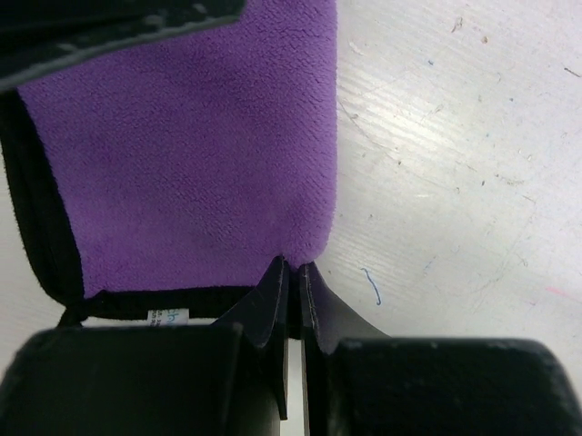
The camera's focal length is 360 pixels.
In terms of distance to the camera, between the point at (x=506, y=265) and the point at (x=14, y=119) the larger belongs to the point at (x=506, y=265).
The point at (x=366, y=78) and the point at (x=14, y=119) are 16 cm apart.
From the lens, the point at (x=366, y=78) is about 17 cm away.
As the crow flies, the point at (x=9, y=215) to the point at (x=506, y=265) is 26 cm.
